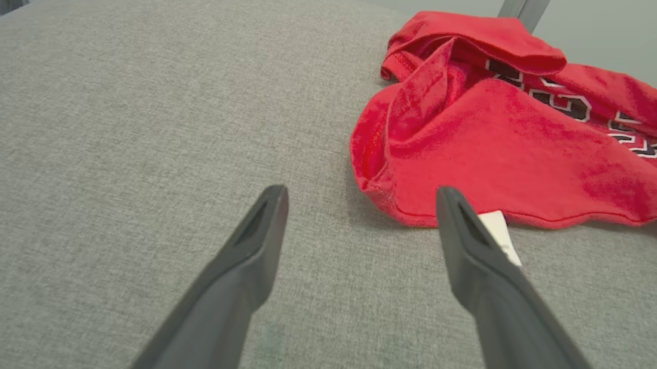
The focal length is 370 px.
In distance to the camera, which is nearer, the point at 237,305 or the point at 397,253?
the point at 237,305

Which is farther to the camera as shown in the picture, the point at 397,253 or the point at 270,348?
the point at 397,253

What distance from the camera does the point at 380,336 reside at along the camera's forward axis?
15.1cm

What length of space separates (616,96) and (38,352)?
363 mm

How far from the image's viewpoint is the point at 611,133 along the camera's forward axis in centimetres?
26.1

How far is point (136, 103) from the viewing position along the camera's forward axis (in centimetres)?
21.8

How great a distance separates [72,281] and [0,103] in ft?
0.420

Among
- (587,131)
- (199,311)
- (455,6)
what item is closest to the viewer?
(199,311)

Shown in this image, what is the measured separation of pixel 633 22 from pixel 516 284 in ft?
2.666

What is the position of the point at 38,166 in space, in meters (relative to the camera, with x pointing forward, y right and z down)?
(0.180, -0.139, -0.009)

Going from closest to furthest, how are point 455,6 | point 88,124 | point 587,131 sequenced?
point 88,124 → point 587,131 → point 455,6

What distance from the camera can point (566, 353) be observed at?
5.9 cm

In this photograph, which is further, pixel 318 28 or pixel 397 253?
pixel 318 28

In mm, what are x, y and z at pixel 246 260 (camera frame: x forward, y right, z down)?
(80, -17, 16)

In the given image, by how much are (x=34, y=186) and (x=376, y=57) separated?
237mm

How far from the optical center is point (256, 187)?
188mm

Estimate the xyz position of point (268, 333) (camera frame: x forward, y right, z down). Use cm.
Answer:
(14.7, -2.3, 5.9)

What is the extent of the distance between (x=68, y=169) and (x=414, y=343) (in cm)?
17.9

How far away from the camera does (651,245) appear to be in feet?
0.647

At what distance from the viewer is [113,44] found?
0.258 m

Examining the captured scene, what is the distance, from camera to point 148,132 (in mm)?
203

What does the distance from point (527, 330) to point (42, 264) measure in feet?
0.574

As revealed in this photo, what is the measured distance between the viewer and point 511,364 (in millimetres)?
62
